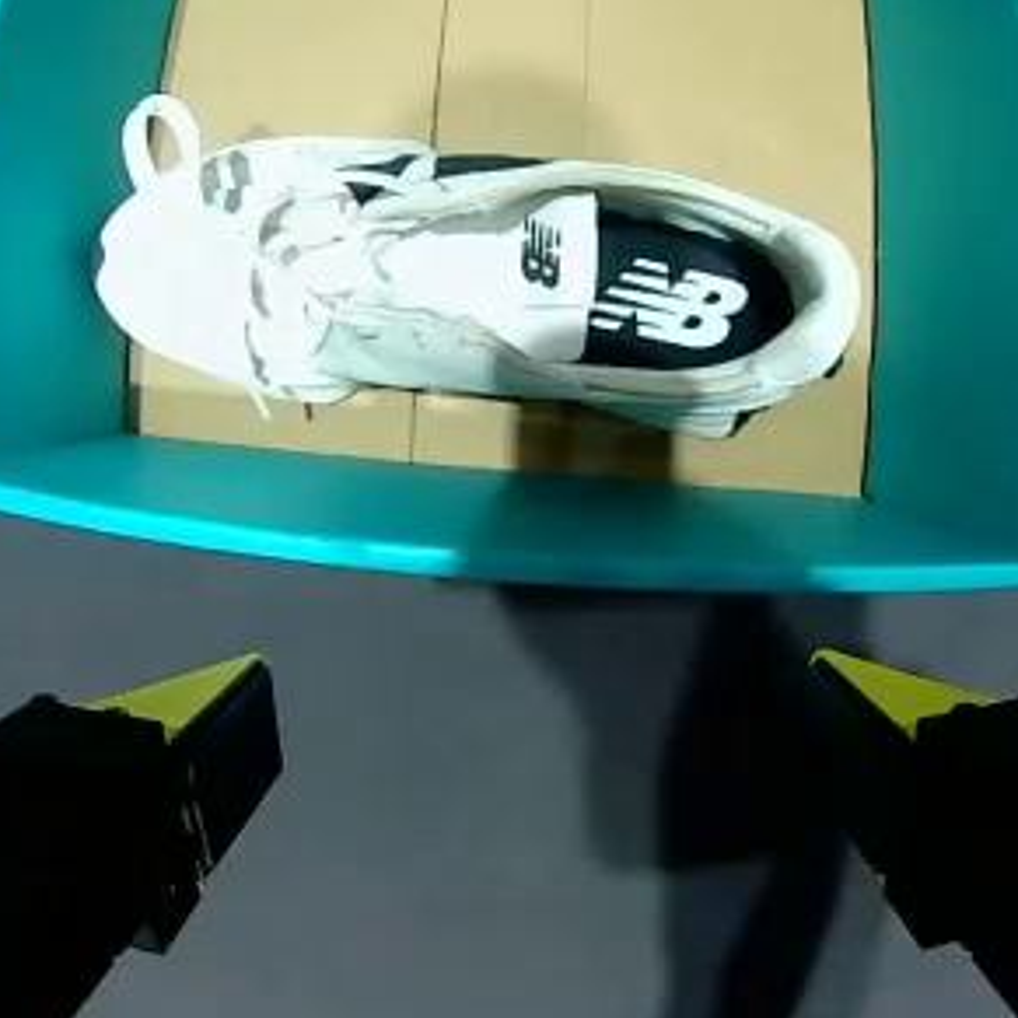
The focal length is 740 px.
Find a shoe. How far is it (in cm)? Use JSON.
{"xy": [309, 271], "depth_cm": 23.2}
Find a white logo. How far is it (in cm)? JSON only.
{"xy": [683, 313], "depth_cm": 27.4}
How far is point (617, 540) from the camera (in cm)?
21.3
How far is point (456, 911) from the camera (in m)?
0.33
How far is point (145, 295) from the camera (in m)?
0.26
